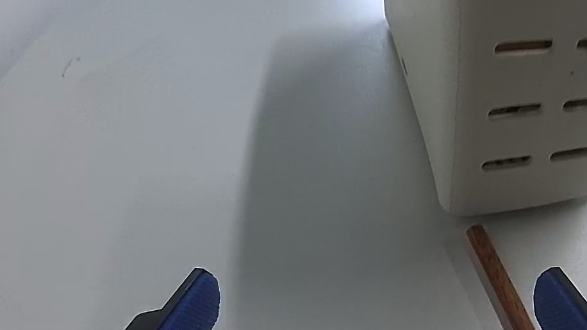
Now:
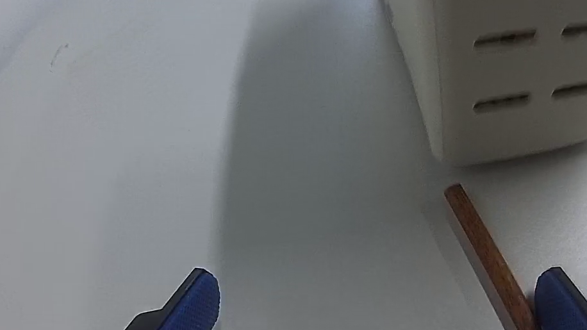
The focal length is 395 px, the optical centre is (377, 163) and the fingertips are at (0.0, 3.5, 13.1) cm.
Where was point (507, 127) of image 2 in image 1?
[509, 183]
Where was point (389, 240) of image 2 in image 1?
[399, 278]
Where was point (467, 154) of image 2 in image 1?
[472, 205]
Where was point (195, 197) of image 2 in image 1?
[211, 223]
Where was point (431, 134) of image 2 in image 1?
[439, 186]
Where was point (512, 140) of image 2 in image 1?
[513, 194]
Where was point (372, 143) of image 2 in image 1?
[385, 190]
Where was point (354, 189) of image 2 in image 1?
[367, 230]
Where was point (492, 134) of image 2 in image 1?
[495, 189]
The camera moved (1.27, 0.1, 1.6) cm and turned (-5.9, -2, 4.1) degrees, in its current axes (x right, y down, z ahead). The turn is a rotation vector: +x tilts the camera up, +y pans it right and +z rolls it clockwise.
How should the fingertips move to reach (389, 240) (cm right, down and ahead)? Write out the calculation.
In image 1: (399, 278)
Lens distortion: small
With the camera's turn undone = (399, 278) rotated by (5.9, 2, -4.1) degrees = (419, 233)
Disparity in x = 419 - 389 = 30 px
Pixels from centre = 419 - 377 = 42 px
Depth = (focal length × move right - pixels from centre × move ahead) / disparity = (395 × 1.27 - 42 × 1.6) / 30 = (501.65 - 67.2) / 30 = 434.45 / 30 = 14.5 cm
Right of the camera = (x - centre x) × depth / focal length = (389 - 377) × 14.5 / 395 = 0.4 cm
Down from the camera = (y - centre y) × depth / focal length = (240 - 163) × 14.5 / 395 = 2.8 cm
Offset = (right, down, depth) - fingertips = (0.4, 2.8, 14.5) - (0.0, 3.5, 13.1) = (0.4, -0.7, 1.4) cm
Would closing now pinch that exact spot? no
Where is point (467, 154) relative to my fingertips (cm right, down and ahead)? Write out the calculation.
In image 1: (472, 205)
Lens distortion: small
With the camera's turn undone = (472, 205) rotated by (5.9, 2, -4.1) degrees = (488, 157)
Disparity in x = 488 - 467 = 21 px
Pixels from centre = 488 - 377 = 111 px
Depth = (focal length × move right - pixels from centre × move ahead) / disparity = (395 × 1.27 - 111 × 1.6) / 21 = (501.65 - 177.6) / 21 = 324.05 / 21 = 15.4 cm
Right of the camera = (x - centre x) × depth / focal length = (467 - 377) × 15.4 / 395 = 3.5 cm
Down from the camera = (y - centre y) × depth / focal length = (154 - 163) × 15.4 / 395 = -0.4 cm
Offset = (right, down, depth) - fingertips = (3.5, -0.4, 15.4) - (0.0, 3.5, 13.1) = (3.5, -3.9, 2.3) cm
Would closing now pinch that exact spot? no
